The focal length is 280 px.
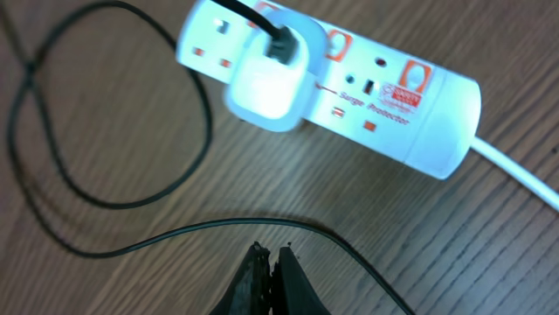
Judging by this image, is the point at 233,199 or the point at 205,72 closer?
the point at 205,72

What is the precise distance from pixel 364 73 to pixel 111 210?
243mm

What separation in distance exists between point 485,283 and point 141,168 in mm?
283

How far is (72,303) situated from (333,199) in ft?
0.89

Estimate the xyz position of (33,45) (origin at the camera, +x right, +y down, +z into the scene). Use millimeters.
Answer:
(-227, -103, 262)

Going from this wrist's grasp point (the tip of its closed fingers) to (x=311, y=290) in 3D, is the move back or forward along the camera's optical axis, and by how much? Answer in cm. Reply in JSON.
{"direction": "back", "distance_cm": 3.1}

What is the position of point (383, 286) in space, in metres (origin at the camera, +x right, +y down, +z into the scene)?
(0.080, 0.098, 0.212)

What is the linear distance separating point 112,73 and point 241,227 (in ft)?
0.58

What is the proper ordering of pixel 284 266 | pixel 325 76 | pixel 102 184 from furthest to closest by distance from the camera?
pixel 102 184 > pixel 325 76 > pixel 284 266

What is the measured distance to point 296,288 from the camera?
0.212 ft

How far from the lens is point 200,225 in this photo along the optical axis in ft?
0.77

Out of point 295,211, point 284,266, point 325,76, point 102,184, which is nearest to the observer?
point 284,266

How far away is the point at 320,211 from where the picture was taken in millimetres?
220

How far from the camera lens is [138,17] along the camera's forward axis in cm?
24.0

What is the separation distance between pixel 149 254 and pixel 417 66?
0.853 ft

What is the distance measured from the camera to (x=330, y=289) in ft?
0.73

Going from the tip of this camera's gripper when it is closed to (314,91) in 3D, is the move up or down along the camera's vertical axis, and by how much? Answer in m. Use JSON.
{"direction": "up", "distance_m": 0.078}

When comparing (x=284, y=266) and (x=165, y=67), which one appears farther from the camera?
(x=165, y=67)

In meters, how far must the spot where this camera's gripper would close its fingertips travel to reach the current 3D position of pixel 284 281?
0.03

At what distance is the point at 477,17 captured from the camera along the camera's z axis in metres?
0.19

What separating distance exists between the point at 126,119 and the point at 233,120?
0.10m

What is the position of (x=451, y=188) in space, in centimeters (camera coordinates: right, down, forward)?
(12.4, 2.3, 20.0)

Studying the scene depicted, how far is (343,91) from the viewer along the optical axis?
7.31 inches

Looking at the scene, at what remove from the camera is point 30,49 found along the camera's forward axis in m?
0.26

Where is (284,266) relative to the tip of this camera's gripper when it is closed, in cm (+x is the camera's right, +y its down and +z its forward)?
(0.2, -0.5, -1.9)

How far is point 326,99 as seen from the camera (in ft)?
0.62

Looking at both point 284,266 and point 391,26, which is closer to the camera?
point 284,266
